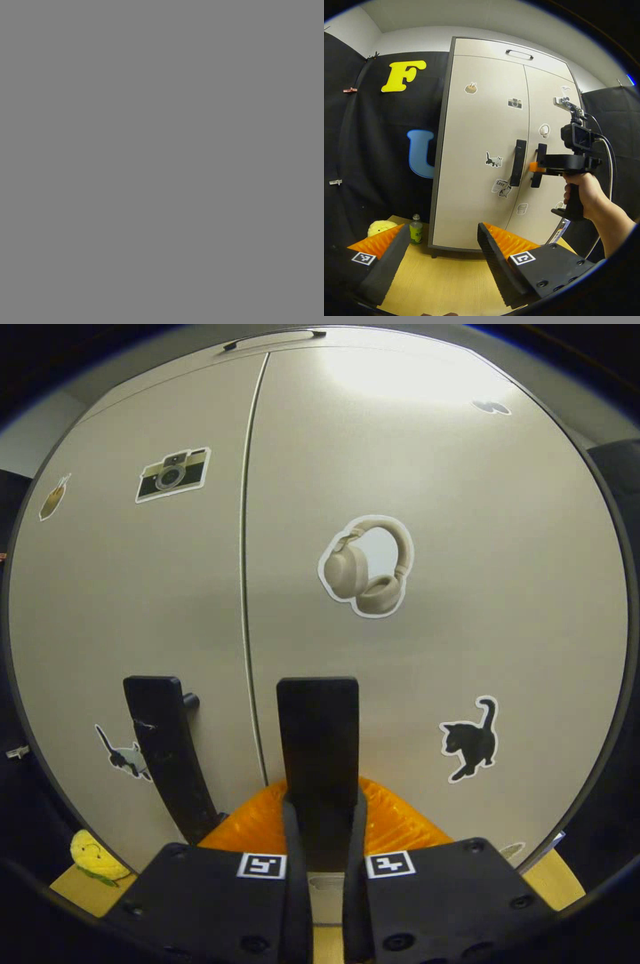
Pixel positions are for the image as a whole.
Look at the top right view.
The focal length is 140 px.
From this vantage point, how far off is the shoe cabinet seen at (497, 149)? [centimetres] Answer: 41.6 centimetres
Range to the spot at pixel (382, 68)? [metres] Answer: 0.618 metres
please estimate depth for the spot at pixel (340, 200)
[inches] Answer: 20.5 inches
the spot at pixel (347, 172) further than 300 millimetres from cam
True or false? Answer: true
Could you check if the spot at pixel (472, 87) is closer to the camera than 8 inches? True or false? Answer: false
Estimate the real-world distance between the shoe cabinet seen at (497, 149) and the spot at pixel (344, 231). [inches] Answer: 44.7 inches
